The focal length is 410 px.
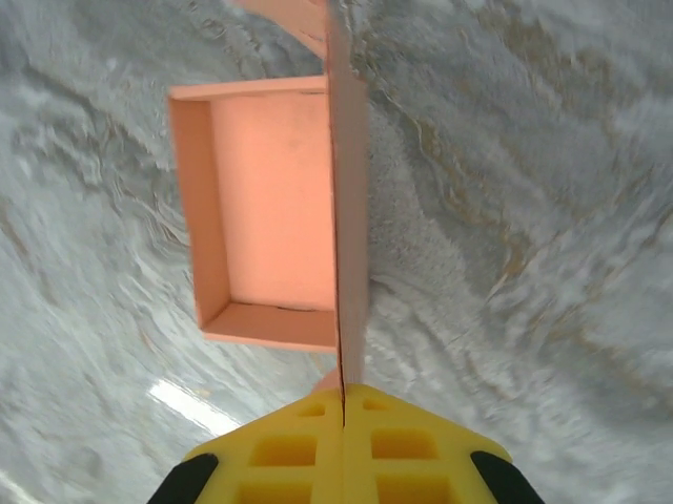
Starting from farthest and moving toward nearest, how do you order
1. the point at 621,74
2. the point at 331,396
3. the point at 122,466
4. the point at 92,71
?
the point at 92,71, the point at 122,466, the point at 621,74, the point at 331,396

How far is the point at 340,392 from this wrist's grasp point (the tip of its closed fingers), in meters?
0.010

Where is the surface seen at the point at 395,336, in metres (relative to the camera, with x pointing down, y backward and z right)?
(0.056, -0.275, 0.039)

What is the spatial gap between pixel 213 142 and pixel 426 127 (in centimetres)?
14.4

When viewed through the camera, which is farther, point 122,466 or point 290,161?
point 122,466

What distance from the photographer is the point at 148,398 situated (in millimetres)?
304

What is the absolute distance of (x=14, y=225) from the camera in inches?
13.58

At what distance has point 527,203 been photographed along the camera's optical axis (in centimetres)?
26.8

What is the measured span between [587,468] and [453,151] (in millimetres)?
215

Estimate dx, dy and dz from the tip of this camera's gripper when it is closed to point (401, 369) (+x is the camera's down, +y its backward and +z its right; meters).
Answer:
(0.042, -0.179, 0.041)

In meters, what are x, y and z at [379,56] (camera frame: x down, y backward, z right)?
(-0.144, -0.298, 0.030)

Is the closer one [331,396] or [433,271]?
[331,396]

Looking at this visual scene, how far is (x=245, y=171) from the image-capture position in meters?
0.263

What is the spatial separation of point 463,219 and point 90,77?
32.8 centimetres

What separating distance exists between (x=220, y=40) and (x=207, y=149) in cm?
12.9

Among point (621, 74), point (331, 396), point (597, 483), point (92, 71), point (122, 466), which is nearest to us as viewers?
point (331, 396)

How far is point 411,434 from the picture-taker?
0.232 ft

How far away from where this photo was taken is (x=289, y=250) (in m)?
0.277

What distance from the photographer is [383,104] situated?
0.294 m

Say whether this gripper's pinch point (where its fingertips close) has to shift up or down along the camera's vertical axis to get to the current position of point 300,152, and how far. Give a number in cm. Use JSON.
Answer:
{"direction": "up", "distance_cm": 9.8}

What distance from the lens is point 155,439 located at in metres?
0.300

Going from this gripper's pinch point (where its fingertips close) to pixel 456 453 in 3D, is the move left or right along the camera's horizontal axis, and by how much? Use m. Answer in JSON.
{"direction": "right", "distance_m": 0.017}

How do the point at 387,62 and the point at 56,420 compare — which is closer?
the point at 387,62

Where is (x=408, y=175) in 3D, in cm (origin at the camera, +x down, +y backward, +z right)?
(-5.3, -28.5, 4.9)

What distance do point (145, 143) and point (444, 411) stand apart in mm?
301

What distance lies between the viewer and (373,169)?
11.41 inches
